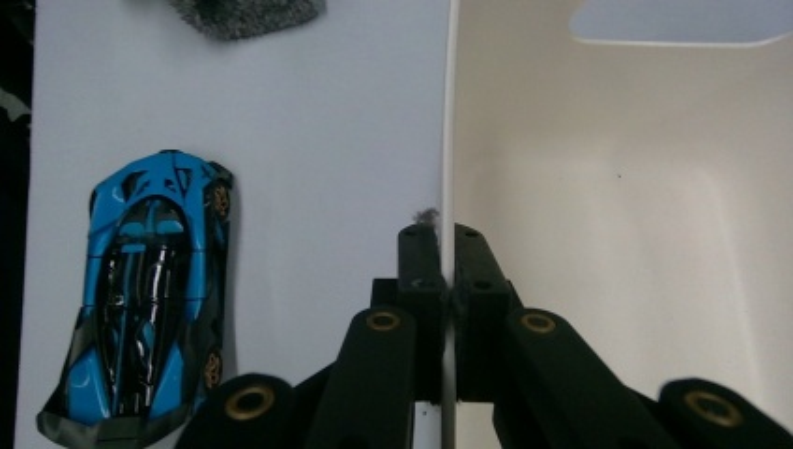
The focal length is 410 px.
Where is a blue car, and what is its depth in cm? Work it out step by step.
Location: (144, 360)
Edges: (84, 289), (222, 322)
Size in the image = sqrt((222 - 84)^2 + (322 - 289)^2) = 142 px
True size: about 6.8 cm
Depth = focal length * true size / size in the image = 410 * 6.8 / 142 = 19.6 cm
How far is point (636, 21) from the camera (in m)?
0.267
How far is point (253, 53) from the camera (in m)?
0.264
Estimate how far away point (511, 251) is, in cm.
21.3
